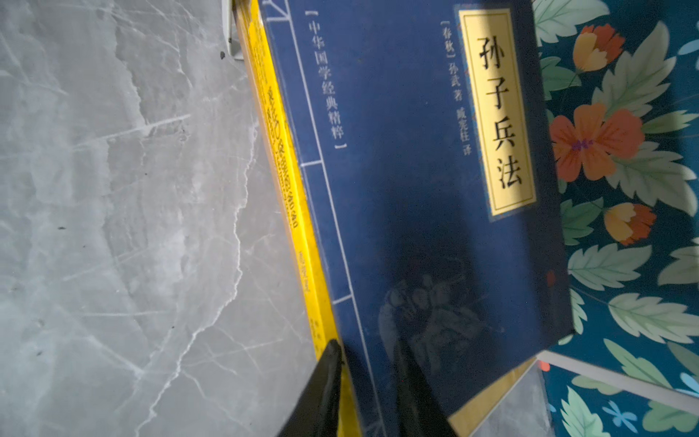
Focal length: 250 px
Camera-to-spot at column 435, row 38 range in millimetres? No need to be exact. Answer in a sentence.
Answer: It's roughly 108 mm from the lens.
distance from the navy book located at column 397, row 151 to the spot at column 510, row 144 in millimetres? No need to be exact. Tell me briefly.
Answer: Straight line: 65 mm.
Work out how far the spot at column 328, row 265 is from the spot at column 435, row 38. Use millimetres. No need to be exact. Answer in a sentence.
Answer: It's about 101 mm.
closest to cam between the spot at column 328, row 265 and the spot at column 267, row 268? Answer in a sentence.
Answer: The spot at column 328, row 265 is nearer.
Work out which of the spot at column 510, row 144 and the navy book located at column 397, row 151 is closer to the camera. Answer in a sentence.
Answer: That's the navy book located at column 397, row 151.
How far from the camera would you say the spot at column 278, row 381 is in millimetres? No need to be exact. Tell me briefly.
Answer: Somewhere near 154 mm.
